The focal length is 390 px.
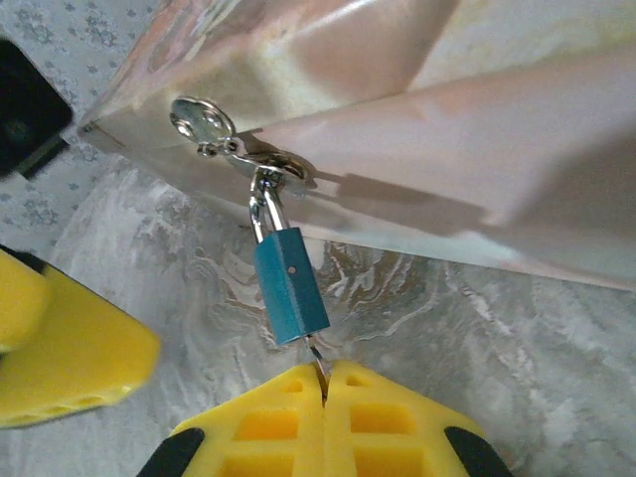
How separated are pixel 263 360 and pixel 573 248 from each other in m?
0.112

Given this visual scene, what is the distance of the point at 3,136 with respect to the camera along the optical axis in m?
0.129

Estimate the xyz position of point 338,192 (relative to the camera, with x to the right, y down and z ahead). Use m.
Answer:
(0.005, -0.012, 0.103)

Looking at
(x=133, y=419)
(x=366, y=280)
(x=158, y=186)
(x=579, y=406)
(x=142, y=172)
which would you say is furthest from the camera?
(x=142, y=172)

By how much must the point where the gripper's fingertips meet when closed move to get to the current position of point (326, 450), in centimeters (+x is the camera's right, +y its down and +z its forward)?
(0.0, -0.3, -3.5)

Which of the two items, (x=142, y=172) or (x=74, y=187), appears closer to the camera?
(x=142, y=172)

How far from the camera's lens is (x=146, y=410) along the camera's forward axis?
0.189 m

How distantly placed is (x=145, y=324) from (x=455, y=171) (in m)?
0.217

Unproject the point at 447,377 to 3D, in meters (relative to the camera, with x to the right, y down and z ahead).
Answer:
(0.033, 0.036, 0.101)

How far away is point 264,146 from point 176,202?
224 mm

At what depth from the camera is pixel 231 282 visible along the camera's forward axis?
0.628 ft

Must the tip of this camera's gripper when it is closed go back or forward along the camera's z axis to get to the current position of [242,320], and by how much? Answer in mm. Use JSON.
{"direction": "forward", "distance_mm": 77}

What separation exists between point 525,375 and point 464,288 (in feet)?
0.090

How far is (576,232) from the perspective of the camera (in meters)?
0.072

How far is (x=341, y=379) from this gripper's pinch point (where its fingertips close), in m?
0.013

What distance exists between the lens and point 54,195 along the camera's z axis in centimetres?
58.4

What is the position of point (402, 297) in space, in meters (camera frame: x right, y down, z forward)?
(0.026, 0.019, 0.121)

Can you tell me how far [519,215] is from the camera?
0.247 feet

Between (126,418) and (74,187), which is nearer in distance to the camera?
(126,418)

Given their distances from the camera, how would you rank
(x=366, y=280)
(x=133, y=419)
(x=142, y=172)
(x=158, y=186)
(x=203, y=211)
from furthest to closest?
(x=142, y=172) → (x=158, y=186) → (x=203, y=211) → (x=133, y=419) → (x=366, y=280)

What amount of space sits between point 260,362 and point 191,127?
9.6 centimetres

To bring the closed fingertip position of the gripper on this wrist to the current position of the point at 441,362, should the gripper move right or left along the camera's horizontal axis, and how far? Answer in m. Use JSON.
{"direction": "right", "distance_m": 0.032}

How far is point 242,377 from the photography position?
0.502 feet

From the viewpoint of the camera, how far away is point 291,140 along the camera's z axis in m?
0.085

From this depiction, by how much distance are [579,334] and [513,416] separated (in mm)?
24

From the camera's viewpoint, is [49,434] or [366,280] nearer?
[366,280]

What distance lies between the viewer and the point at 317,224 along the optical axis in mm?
141
